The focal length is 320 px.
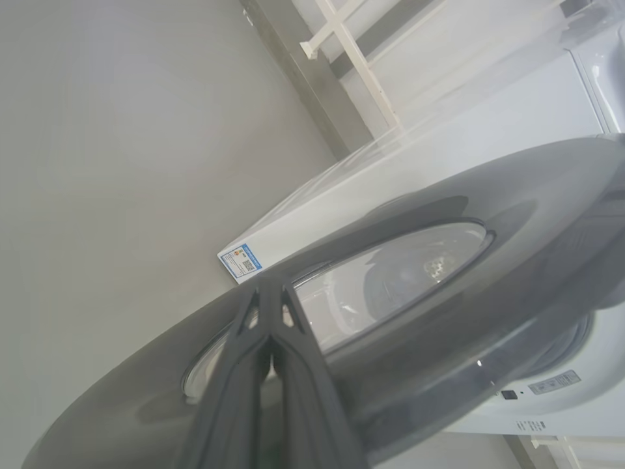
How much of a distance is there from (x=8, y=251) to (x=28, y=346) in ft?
0.488

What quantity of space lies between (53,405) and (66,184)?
1.176 ft

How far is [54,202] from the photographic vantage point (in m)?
0.496

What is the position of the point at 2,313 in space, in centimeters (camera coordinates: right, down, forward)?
(-44.9, 11.7, 41.0)

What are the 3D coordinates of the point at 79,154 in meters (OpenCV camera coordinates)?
(-0.435, -0.149, 0.546)

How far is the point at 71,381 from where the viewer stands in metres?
0.445

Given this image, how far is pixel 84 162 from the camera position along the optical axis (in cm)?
54.7

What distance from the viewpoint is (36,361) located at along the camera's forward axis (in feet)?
1.390

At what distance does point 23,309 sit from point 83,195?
211 millimetres

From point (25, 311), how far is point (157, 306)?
0.202 m

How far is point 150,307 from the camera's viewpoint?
0.566 meters

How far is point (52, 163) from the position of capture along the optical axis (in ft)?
1.676

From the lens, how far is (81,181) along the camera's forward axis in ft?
1.763

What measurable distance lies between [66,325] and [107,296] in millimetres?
75

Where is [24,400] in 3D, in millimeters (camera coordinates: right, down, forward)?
(-404, 235, 399)

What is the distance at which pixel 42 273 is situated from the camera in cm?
45.8

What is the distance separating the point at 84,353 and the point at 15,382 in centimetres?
9.4

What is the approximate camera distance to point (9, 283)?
42.4 centimetres
